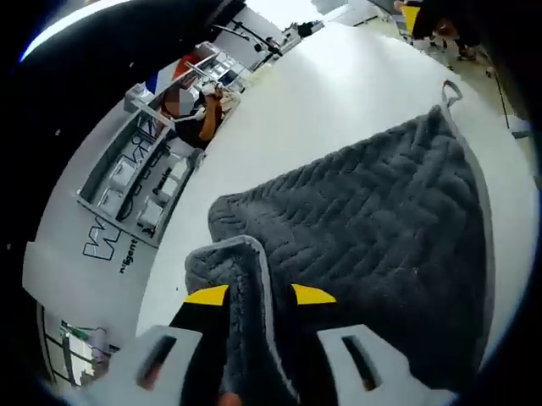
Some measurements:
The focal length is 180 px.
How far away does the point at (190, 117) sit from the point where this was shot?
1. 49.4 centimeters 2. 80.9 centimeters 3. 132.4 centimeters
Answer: 3.
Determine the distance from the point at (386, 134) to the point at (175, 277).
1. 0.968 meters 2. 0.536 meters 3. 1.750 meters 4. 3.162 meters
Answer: 2.
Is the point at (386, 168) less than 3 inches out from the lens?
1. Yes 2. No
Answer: 2.
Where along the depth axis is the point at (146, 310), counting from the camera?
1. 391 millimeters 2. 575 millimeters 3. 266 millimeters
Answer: 2.
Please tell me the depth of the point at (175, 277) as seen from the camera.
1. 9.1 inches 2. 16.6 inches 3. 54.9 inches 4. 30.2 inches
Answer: 2.
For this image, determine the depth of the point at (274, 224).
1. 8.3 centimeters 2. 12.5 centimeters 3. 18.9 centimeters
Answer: 3.
